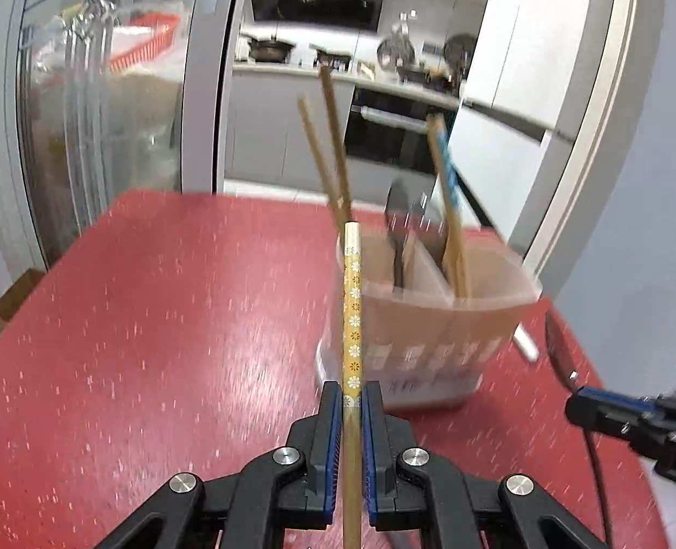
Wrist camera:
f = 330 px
pixel of the yellow flowered chopstick ... (352, 309)
the beige utensil holder at (420, 325) camera range ... 0.204 meters
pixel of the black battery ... not in view
